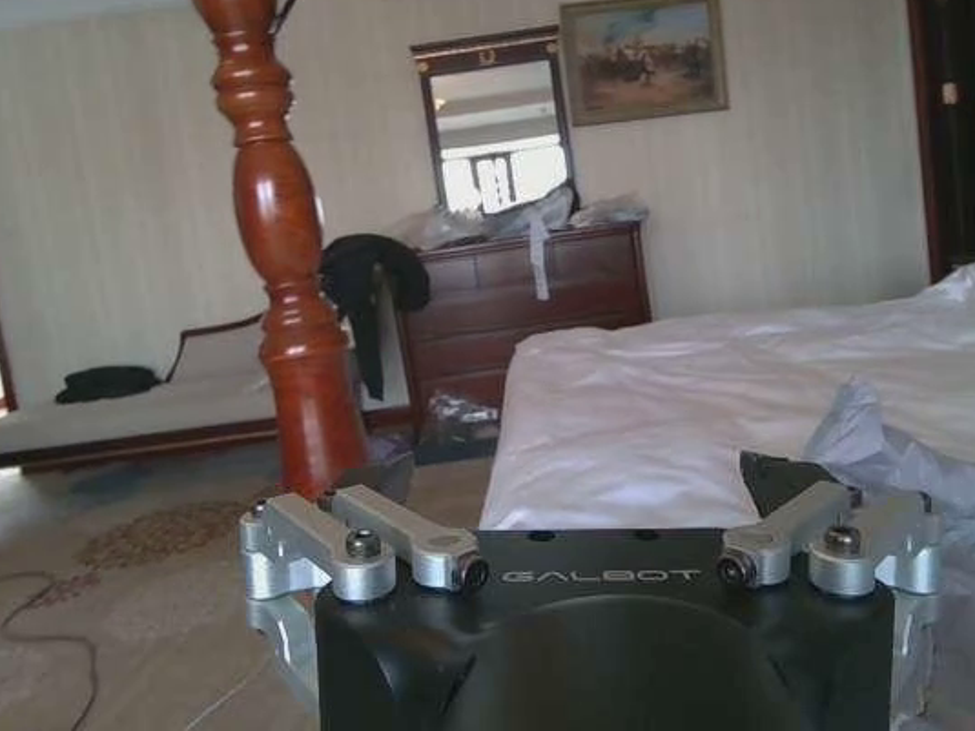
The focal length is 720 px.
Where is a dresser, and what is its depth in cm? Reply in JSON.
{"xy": [458, 343], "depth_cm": 332.8}
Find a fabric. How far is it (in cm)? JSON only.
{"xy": [348, 265], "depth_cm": 296.3}
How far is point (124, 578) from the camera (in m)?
2.261
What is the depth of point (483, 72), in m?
3.626
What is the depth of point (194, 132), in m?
3.690
